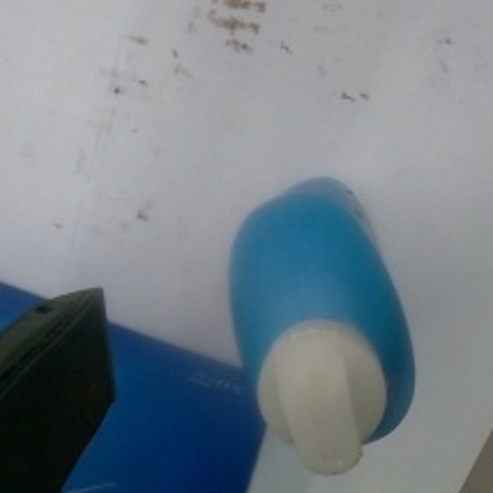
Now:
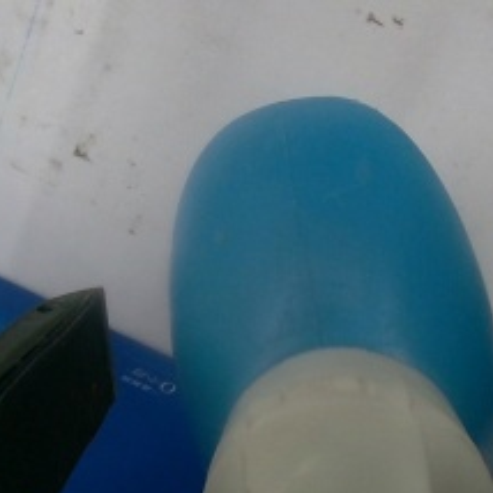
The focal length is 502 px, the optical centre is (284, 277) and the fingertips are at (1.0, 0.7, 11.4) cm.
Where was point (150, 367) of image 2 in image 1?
[209, 370]
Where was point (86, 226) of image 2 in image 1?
[150, 270]
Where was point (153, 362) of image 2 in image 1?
[211, 367]
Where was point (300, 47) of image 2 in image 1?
[296, 123]
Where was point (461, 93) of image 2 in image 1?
[420, 142]
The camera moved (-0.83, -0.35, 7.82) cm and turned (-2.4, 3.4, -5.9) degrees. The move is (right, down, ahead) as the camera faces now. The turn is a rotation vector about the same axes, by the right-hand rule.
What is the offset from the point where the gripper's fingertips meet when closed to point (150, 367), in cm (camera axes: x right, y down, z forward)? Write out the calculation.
Same point in image 1: (209, 370)
Lens distortion: small
With the camera's turn undone = (209, 370) rotated by (2.4, -3.4, 5.9) degrees = (171, 340)
Disparity in y = 340 - 367 = -27 px
Pixels from centre = 340 - 277 = 63 px
Depth = (focal length * move down - pixels from centre * move ahead) / disparity = (502 * (-0.35) - 63 * 7.82) / (-27) = (-175.7 - 492.66) / (-27) = -668.36 / (-27) = 24.8 cm
Right of the camera = (x - centre x) * depth / focal length = (150 - 284) * 24.8 / 502 = -6.6 cm
Down from the camera = (y - centre y) * depth / focal length = (367 - 277) * 24.8 / 502 = 4.4 cm
Offset = (right, down, depth) - fingertips = (-6.6, 4.4, 24.8) - (1.0, 0.7, 11.4) = (-7.6, 3.7, 13.4) cm
If I closed now, would that point be between the fingertips? no
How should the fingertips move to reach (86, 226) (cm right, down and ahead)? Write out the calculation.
Same point in image 1: (150, 270)
Lens distortion: small
With the camera's turn undone = (150, 270) rotated by (2.4, -3.4, 5.9) degrees = (120, 233)
Disparity in x = 120 - 86 = 34 px
Pixels from centre = 120 - 284 = -164 px
Depth = (focal length * move right - pixels from centre * move ahead) / disparity = (502 * (-0.83) - (-164) * 7.82) / 34 = (-416.66 - (-1282.48)) / 34 = 865.82 / 34 = 25.5 cm
Right of the camera = (x - centre x) * depth / focal length = (86 - 284) * 25.5 / 502 = -10.1 cm
Down from the camera = (y - centre y) * depth / focal length = (226 - 277) * 25.5 / 502 = -2.6 cm
Offset = (right, down, depth) - fingertips = (-10.1, -2.6, 25.5) - (1.0, 0.7, 11.4) = (-11.1, -3.3, 14.1) cm
If I closed now, would that point be between the fingertips? no
